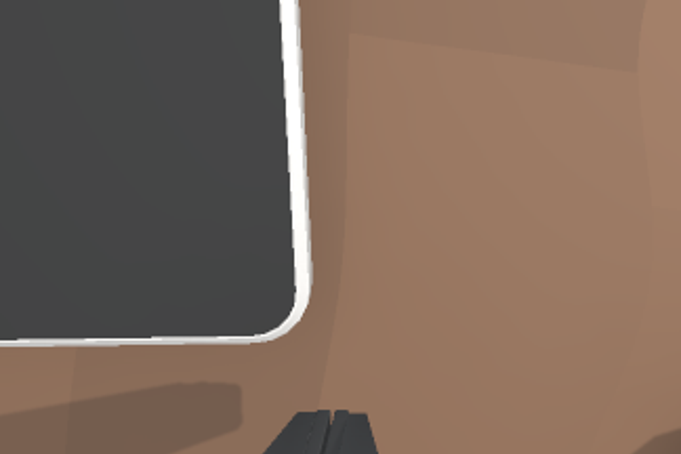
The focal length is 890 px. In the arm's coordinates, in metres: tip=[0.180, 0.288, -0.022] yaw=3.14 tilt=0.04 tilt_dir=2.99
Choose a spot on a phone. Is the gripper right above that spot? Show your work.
Phone: at (64, 28)
Spot straight below the gripper: (344, 369)
Error right in the picture ≈ -0.041 m
Error up in the picture ≈ 0.060 m
Picture right, in the arm's axes = (cos(yaw), sin(yaw)) = (cos(3.14), sin(3.14)) = (-1.000, 0.002)
Picture up, in the arm's axes = (-sin(yaw), cos(yaw)) = (-0.002, -1.000)
Move = error right × picture right + error up × picture up = -0.041 × (-1.000, 0.002) + 0.060 × (-0.002, -1.000) = (0.041, -0.060) m
New position = tip + move = (0.180, 0.288) + (0.041, -0.060) = (0.221, 0.228) m
Distance to move = √(0.041² + (-0.060)²) = 0.073 m
Lined up (within 0.02 m)? 0.073 ≥ 0.02, so no
